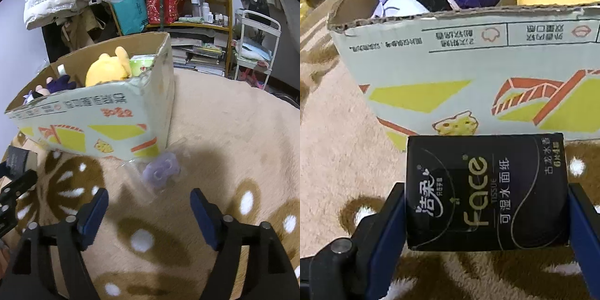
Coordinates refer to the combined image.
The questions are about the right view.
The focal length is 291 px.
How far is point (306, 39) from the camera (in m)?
0.34
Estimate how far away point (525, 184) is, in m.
0.11
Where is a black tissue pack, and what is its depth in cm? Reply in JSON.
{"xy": [487, 192], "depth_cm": 10.6}
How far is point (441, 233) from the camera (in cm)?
10.2
